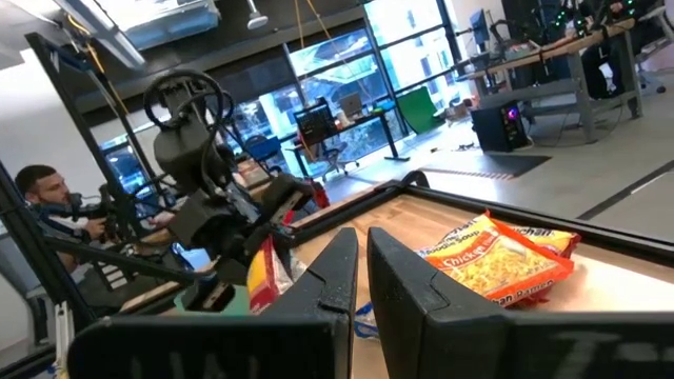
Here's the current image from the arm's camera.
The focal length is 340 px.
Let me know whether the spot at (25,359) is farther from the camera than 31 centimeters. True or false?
True.
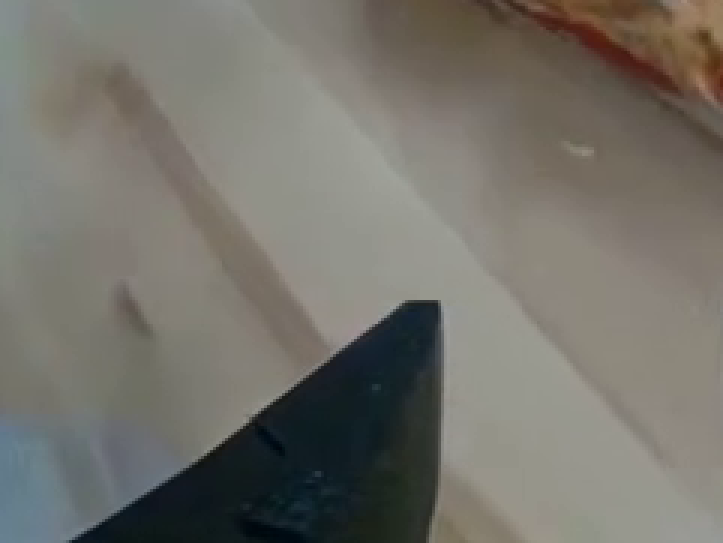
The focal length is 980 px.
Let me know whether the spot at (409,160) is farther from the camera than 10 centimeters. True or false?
True.
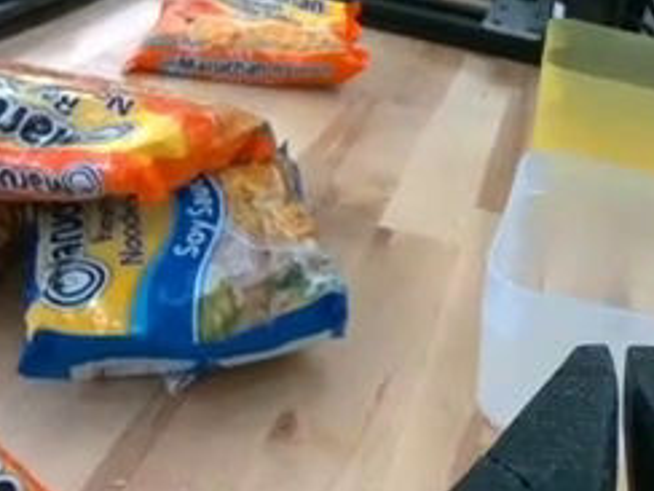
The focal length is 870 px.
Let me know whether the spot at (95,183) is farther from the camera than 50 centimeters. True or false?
False.
